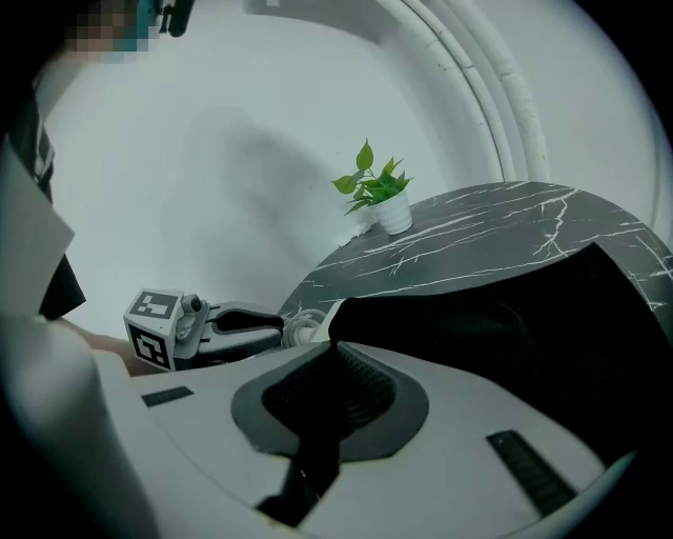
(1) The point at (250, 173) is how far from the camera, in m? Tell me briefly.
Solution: The depth of the point at (250, 173) is 0.415 meters.
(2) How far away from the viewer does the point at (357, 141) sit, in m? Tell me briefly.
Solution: The range from the camera to the point at (357, 141) is 0.500 meters.
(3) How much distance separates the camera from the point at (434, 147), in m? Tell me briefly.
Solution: Seen from the camera, the point at (434, 147) lies at a depth of 0.610 meters.
